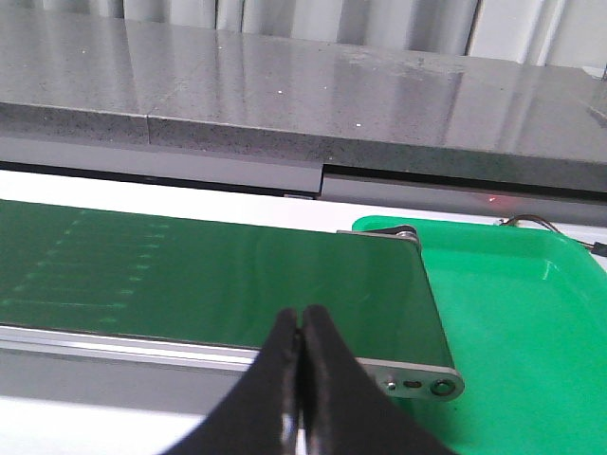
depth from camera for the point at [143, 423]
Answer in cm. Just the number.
33.2
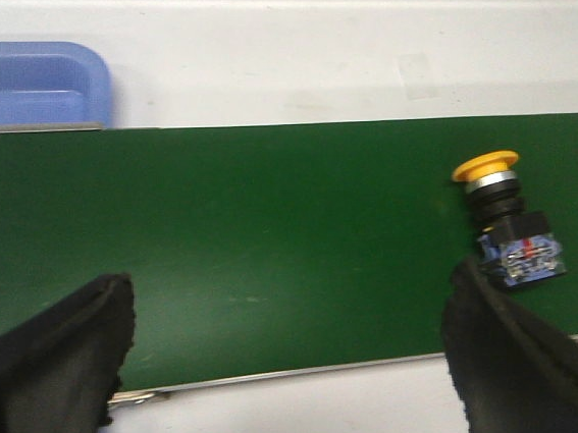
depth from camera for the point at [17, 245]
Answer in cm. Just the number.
27.4
